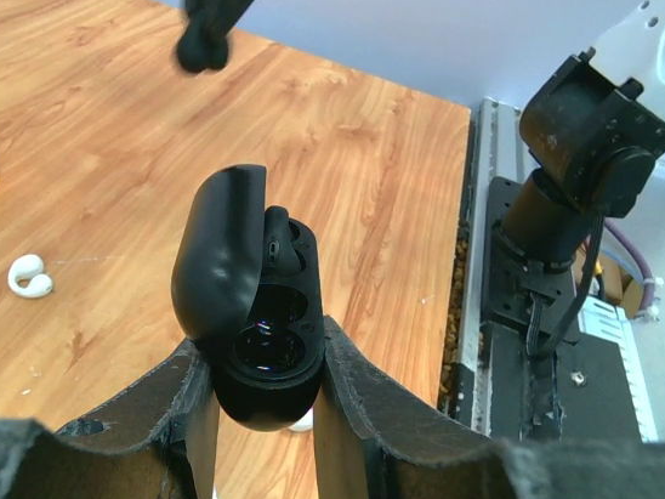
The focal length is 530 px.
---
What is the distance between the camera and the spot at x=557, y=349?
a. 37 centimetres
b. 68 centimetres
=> a
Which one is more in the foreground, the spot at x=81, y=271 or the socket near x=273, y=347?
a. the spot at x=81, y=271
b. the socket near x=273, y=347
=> b
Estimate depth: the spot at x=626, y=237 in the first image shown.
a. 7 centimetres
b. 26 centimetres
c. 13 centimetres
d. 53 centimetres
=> d
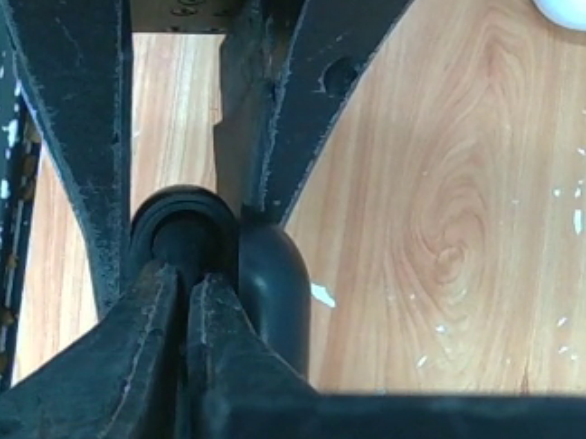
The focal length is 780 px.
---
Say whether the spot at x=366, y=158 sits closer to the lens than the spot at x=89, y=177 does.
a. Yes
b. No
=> b
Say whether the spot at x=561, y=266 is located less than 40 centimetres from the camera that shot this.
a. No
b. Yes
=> b
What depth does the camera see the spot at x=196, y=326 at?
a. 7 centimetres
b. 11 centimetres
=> b
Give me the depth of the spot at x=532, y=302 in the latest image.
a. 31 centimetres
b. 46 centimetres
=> a
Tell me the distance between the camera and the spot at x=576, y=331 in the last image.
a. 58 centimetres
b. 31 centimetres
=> b
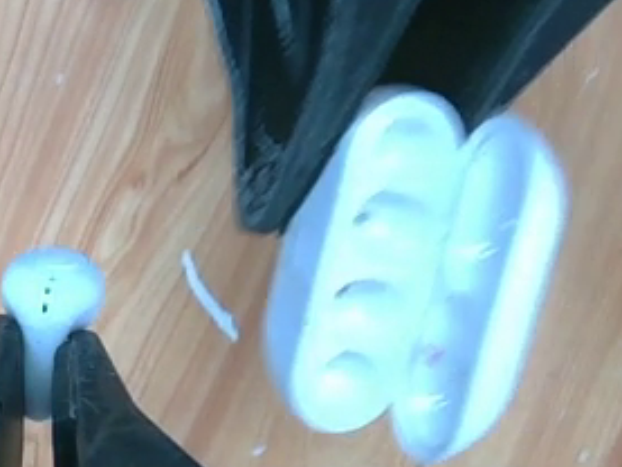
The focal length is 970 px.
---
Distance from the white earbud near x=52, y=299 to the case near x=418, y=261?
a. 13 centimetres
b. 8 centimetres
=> b
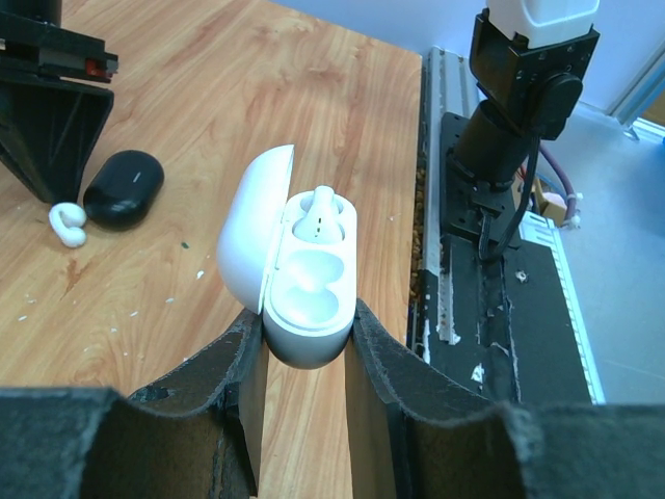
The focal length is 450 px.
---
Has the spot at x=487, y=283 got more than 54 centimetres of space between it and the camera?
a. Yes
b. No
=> b
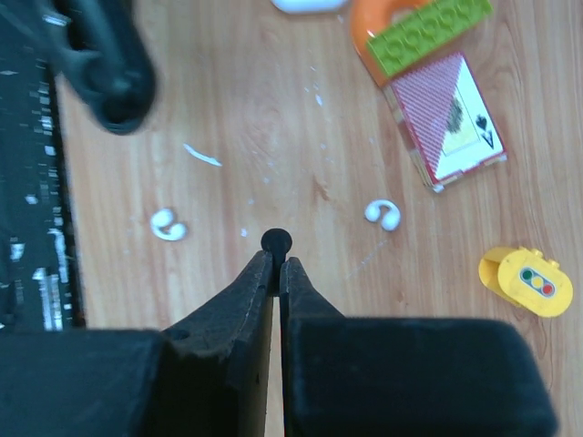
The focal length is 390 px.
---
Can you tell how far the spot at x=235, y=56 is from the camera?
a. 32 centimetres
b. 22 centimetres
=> a
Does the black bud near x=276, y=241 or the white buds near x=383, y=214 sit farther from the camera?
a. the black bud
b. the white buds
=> b
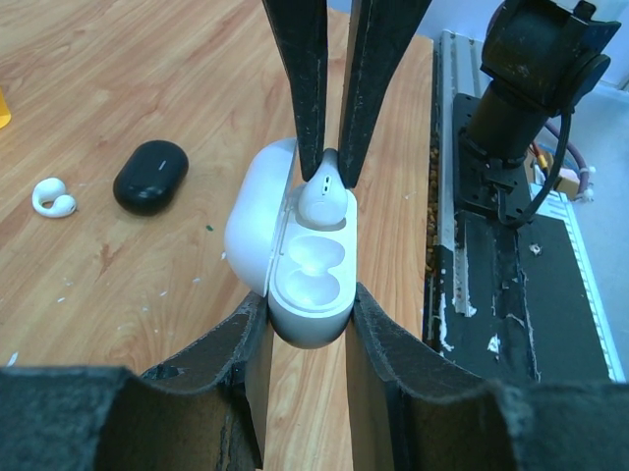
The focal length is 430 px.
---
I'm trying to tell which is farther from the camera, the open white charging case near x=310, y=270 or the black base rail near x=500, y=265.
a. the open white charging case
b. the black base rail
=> b
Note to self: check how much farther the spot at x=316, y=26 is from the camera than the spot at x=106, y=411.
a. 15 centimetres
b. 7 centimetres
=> b
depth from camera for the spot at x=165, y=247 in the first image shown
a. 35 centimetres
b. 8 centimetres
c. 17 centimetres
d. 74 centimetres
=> a
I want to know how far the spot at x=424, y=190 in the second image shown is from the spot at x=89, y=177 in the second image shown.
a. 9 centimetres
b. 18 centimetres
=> b
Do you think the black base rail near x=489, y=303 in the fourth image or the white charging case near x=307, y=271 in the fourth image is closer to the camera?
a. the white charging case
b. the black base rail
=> a
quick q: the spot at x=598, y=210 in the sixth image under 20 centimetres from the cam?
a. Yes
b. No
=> b
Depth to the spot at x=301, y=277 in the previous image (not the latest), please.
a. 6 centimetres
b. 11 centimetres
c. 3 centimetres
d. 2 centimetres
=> b
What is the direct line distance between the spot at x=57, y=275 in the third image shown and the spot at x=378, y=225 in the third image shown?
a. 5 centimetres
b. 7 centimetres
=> b
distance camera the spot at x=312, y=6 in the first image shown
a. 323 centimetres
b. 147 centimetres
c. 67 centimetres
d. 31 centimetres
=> c
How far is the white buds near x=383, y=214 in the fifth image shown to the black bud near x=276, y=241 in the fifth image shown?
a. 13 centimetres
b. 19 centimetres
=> b
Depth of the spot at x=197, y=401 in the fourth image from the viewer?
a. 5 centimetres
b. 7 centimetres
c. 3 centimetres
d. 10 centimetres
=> b
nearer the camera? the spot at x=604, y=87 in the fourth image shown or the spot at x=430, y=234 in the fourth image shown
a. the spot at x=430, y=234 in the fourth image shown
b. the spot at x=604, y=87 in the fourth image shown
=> a
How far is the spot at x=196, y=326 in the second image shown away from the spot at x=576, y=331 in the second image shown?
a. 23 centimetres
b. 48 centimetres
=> a
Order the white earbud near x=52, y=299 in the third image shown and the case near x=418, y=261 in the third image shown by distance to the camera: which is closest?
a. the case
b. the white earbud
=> b
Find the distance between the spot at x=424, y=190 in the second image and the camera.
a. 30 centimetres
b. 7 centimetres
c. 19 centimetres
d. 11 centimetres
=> a
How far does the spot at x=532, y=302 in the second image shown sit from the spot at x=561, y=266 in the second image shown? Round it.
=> 2 centimetres
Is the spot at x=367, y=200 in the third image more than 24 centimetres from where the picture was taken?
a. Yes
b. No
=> b
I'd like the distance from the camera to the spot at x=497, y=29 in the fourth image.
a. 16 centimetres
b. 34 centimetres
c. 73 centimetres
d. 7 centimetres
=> b
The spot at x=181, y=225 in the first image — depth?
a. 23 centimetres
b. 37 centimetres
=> b
